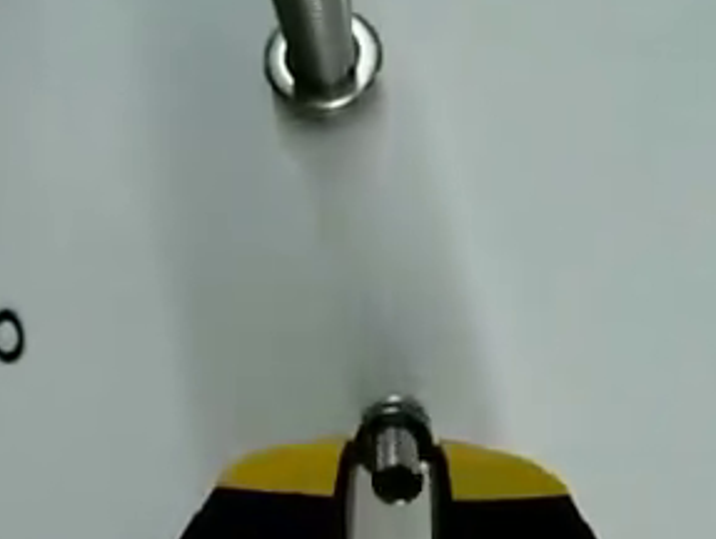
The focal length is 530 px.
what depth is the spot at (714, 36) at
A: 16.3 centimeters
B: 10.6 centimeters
A
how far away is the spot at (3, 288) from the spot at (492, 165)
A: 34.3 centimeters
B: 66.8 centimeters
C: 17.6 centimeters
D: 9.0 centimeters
C
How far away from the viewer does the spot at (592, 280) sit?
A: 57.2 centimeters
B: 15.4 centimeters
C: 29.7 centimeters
B
